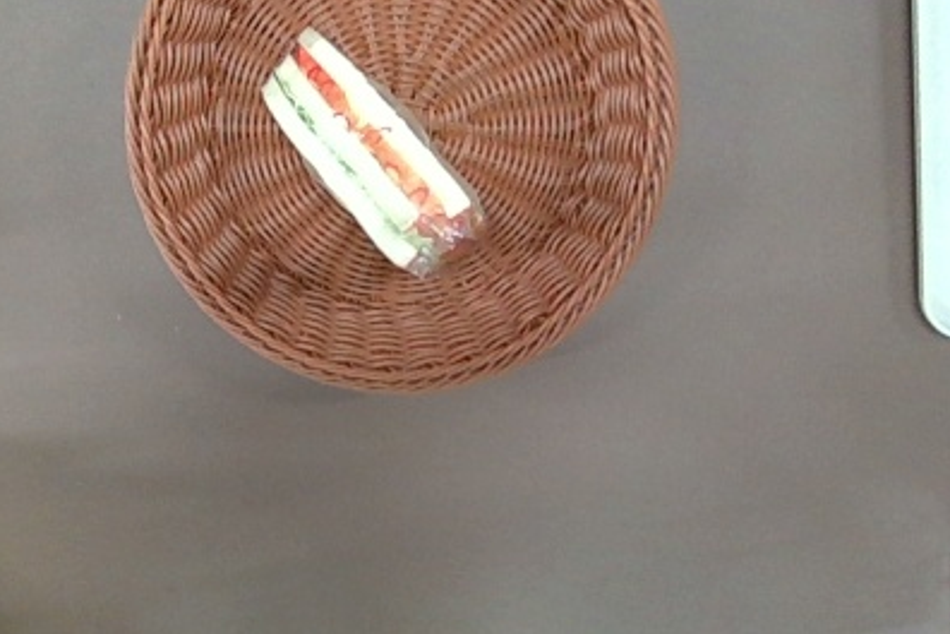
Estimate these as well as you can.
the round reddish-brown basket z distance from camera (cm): 53.9
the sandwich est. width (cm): 5.2
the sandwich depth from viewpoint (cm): 45.7
